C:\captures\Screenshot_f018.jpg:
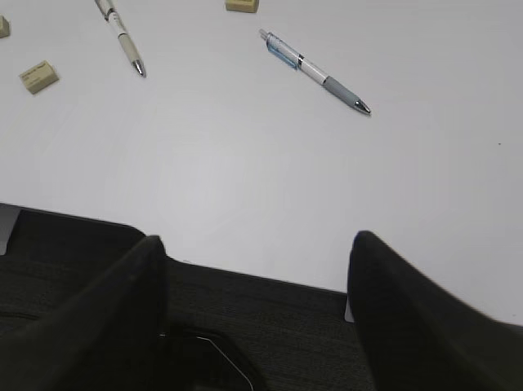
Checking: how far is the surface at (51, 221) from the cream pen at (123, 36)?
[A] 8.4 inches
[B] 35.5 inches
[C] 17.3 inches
[B] 35.5 inches

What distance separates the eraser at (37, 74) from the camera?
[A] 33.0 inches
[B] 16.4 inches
[B] 16.4 inches

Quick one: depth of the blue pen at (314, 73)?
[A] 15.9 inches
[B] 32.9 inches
[A] 15.9 inches

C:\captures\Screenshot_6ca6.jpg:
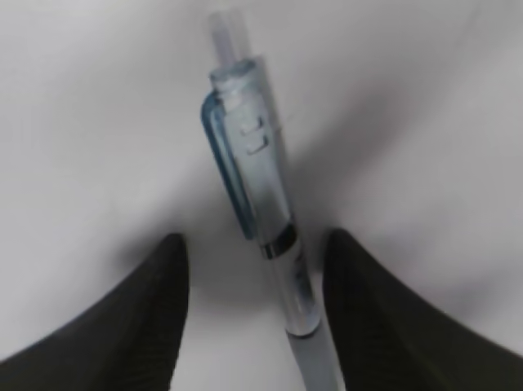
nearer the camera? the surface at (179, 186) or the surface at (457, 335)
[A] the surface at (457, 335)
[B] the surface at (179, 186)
[A] the surface at (457, 335)

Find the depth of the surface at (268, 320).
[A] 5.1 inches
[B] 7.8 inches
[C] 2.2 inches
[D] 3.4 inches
[A] 5.1 inches

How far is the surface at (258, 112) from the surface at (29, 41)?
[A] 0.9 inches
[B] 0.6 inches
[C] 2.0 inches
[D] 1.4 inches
[C] 2.0 inches

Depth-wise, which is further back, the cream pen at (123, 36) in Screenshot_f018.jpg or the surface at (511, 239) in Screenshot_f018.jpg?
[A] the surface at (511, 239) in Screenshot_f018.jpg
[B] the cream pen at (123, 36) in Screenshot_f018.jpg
[B] the cream pen at (123, 36) in Screenshot_f018.jpg

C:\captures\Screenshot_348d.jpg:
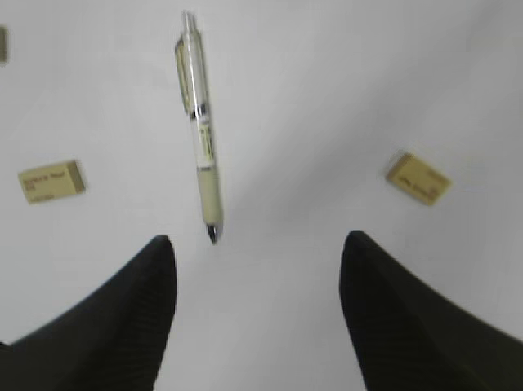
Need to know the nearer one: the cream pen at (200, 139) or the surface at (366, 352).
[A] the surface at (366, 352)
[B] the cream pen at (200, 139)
[A] the surface at (366, 352)

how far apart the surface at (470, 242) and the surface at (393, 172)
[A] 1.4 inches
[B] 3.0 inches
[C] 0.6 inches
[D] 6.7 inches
[B] 3.0 inches

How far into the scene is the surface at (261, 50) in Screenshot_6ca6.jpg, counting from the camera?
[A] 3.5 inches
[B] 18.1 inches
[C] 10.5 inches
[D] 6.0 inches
[A] 3.5 inches

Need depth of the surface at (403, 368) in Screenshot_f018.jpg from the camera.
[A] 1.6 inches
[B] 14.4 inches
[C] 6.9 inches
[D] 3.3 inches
[D] 3.3 inches

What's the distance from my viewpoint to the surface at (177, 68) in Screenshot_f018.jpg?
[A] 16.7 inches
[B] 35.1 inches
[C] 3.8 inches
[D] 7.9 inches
[A] 16.7 inches

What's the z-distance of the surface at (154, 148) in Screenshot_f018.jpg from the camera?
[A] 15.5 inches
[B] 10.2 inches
[A] 15.5 inches

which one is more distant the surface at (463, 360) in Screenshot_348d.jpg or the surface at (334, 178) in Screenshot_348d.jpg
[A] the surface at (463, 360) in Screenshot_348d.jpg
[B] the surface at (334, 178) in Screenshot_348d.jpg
[B] the surface at (334, 178) in Screenshot_348d.jpg

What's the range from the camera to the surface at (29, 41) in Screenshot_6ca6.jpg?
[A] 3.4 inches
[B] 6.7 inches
[A] 3.4 inches

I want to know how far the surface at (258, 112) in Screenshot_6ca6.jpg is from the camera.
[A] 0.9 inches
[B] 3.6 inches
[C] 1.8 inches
[B] 3.6 inches

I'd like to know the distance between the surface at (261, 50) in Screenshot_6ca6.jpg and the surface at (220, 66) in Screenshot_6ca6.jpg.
0.4 inches

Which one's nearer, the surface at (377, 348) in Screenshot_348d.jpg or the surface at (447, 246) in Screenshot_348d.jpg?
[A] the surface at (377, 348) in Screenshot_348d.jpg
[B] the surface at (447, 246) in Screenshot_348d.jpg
[A] the surface at (377, 348) in Screenshot_348d.jpg

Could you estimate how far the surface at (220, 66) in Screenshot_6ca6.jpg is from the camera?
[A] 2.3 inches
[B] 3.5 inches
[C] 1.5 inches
[B] 3.5 inches

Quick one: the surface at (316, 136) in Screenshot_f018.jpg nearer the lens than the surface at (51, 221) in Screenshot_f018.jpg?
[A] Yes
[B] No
[A] Yes

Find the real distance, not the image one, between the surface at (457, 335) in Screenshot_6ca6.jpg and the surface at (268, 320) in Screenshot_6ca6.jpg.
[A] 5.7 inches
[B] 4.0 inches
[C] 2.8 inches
[C] 2.8 inches

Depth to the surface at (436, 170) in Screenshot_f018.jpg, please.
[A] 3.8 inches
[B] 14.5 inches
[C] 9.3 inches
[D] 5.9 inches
[B] 14.5 inches

